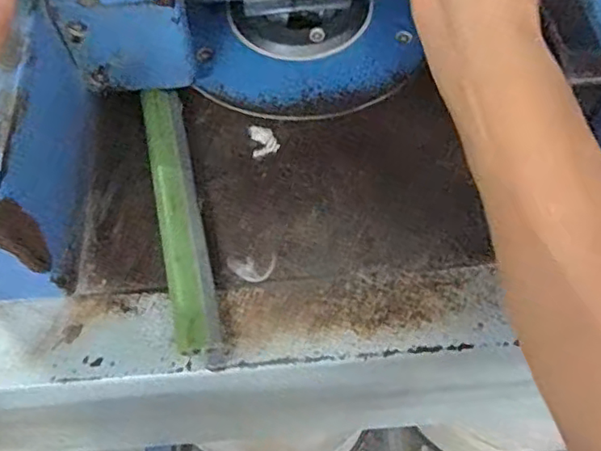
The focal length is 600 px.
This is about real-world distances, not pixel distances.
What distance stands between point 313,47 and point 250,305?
0.197m

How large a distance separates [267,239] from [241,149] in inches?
2.68

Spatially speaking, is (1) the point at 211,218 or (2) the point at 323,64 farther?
(2) the point at 323,64

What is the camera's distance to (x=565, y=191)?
9.69 inches

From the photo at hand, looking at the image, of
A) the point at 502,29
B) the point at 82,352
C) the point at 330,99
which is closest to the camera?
the point at 502,29

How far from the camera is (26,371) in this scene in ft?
1.062

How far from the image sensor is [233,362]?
32.2 cm

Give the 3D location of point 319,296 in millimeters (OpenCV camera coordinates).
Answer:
(11, 40, 341)

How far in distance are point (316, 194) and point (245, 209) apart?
1.80 inches

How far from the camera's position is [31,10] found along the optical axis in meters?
0.320

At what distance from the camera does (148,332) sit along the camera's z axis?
33.2 cm

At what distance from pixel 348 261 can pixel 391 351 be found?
0.189ft

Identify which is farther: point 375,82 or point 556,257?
point 375,82

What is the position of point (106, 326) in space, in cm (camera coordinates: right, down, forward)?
(-10.8, 5.7, 33.5)

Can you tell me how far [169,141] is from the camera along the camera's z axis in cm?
37.6

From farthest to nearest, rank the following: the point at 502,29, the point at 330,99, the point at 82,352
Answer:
the point at 330,99 → the point at 82,352 → the point at 502,29

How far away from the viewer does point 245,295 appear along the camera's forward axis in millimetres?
341

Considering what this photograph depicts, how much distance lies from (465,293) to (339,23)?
8.57 inches

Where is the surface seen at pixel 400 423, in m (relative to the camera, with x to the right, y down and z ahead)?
(0.076, 0.151, 0.457)

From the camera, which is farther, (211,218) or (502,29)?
(211,218)

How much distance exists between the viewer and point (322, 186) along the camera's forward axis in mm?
378

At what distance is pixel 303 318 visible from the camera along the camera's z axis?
13.20 inches

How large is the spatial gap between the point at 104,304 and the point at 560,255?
24.0 centimetres
